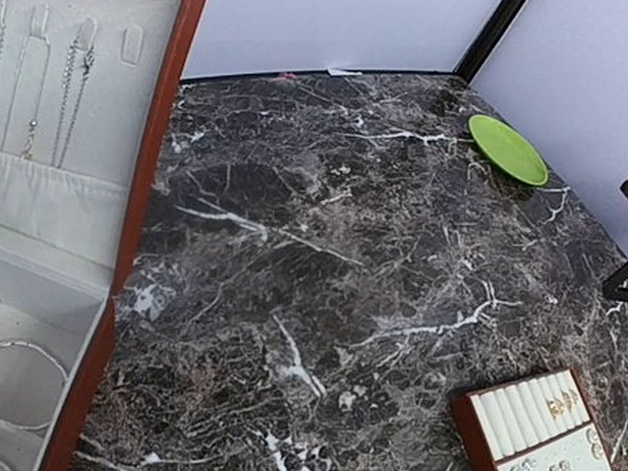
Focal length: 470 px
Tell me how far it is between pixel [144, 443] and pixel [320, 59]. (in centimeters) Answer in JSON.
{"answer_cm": 55.6}

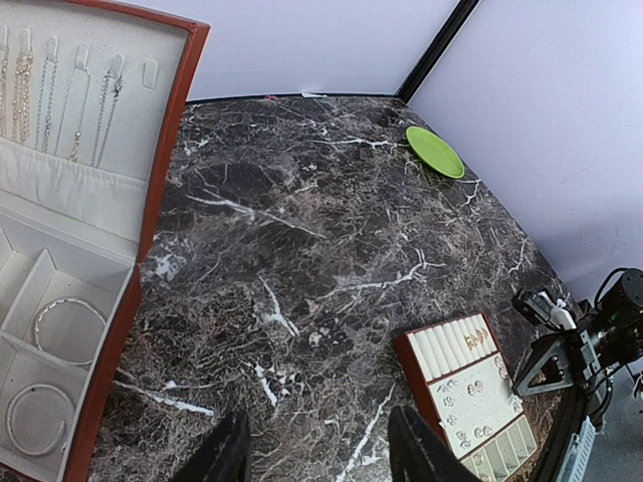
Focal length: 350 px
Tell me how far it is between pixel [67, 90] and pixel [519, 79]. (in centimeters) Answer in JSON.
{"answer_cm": 85.4}

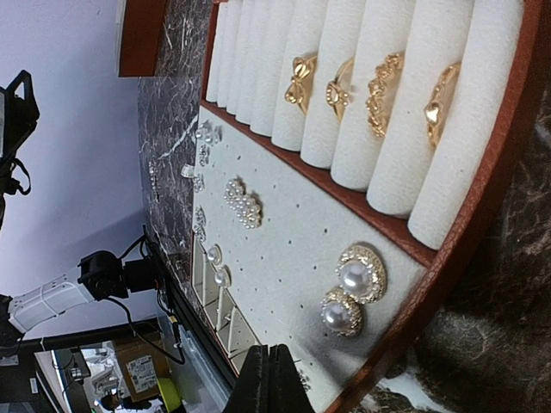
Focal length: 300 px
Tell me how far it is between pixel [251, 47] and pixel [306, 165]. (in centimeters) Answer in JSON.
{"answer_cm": 5.8}

